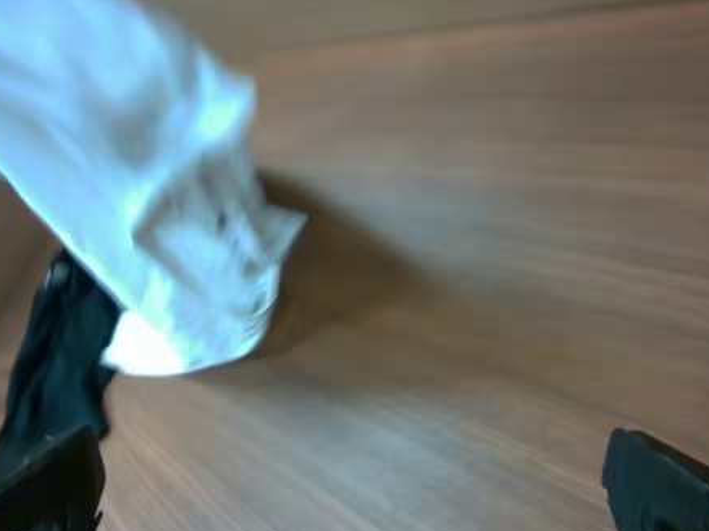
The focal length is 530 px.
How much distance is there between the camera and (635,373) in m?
0.314

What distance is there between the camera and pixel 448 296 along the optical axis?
412 mm

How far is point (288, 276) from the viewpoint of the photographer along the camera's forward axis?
0.524 metres

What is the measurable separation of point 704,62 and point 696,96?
1.19 inches

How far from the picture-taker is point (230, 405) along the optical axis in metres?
0.491

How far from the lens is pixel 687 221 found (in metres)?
0.335

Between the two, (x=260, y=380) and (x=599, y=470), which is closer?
(x=599, y=470)

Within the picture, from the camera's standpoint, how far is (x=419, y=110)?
523 mm

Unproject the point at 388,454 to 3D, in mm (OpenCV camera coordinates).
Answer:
(25, 138, 382)

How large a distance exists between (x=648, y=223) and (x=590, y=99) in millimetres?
126

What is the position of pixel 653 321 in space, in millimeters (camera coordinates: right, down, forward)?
(186, 35, 321)

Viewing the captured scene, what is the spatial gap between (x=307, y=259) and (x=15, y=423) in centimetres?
44.8

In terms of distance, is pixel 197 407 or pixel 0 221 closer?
pixel 197 407

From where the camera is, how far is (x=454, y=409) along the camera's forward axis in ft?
1.209

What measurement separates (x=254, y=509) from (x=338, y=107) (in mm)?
424

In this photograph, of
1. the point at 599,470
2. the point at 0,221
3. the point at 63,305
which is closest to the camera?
the point at 599,470

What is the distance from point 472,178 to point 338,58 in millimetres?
295

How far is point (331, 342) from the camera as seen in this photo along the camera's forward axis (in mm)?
457

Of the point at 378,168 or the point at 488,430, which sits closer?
the point at 488,430

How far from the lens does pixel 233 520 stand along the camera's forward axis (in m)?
0.433

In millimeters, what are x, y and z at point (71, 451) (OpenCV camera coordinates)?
(-46, 30, 85)

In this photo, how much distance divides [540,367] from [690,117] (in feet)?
0.683

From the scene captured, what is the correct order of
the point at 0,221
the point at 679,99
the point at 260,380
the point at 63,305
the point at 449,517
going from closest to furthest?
the point at 449,517 < the point at 679,99 < the point at 260,380 < the point at 63,305 < the point at 0,221
